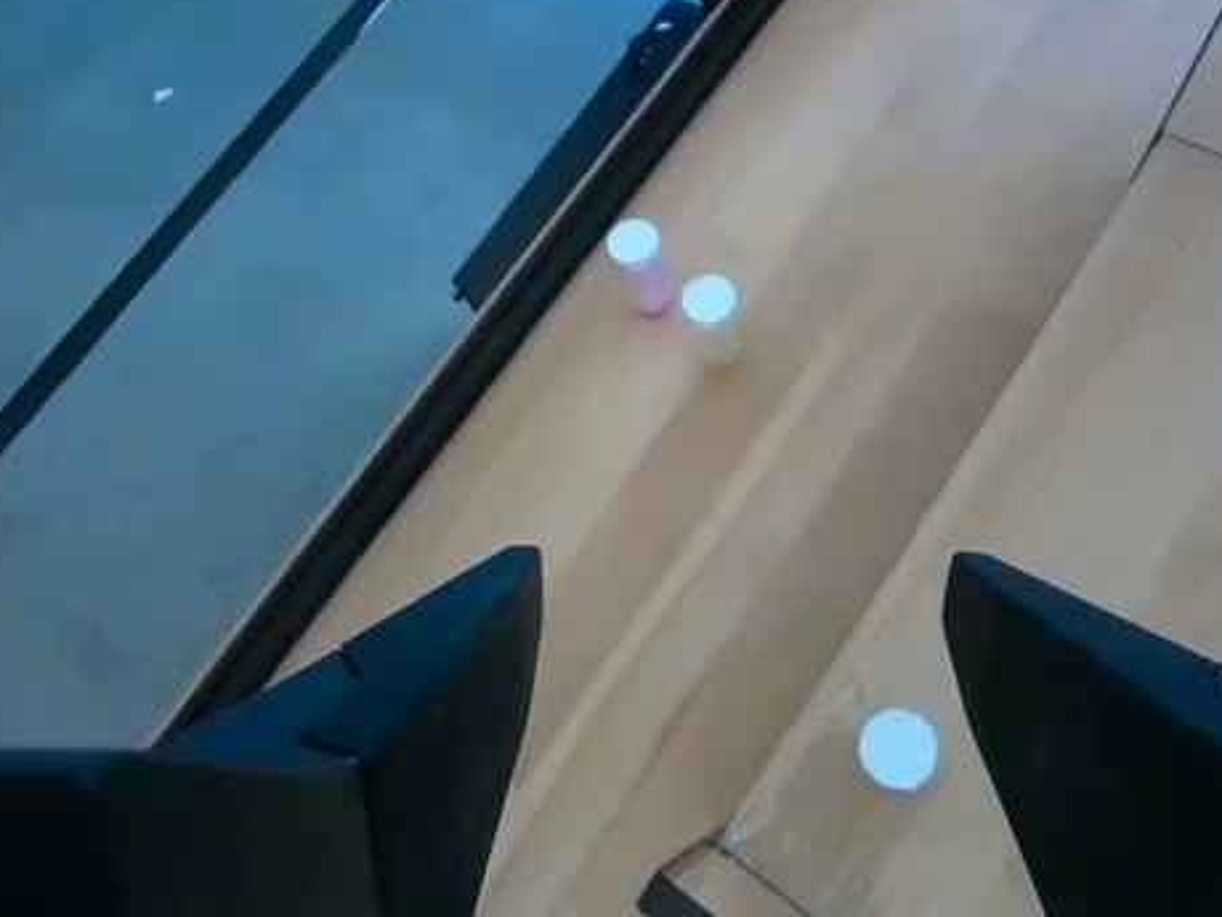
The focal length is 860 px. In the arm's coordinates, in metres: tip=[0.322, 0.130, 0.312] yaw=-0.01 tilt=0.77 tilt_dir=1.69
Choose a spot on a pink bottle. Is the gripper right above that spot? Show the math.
Pink bottle: at (641, 261)
Going straight down, the gripper lands at: (782, 752)
Gap right in the image ≈ -0.057 m
Gap up in the image ≈ 0.235 m
Image right, in the arm's axes = (cos(yaw), sin(yaw)) = (cos(-0.01), sin(-0.01)) = (1.000, -0.010)
Image up, in the arm's axes = (-sin(yaw), cos(yaw)) = (0.010, 1.000)
Move = gap right * image right + gap up * image up = -0.057 * (1.000, -0.010) + 0.235 * (0.010, 1.000) = (-0.055, 0.236) m
New position = tip + move = (0.322, 0.130) + (-0.055, 0.236) = (0.267, 0.366) m
Length of the move = sqrt((-0.055)^2 + 0.236^2) = 0.242 m
Lined up (within 0.02 m)? 0.242 >= 0.02, so no
